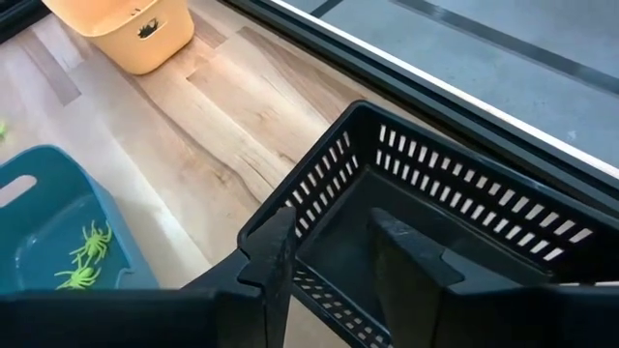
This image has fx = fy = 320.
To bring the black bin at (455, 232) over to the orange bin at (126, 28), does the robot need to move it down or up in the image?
up

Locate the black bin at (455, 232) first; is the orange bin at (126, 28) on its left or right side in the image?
left

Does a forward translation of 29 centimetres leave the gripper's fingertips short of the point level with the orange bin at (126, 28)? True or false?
false

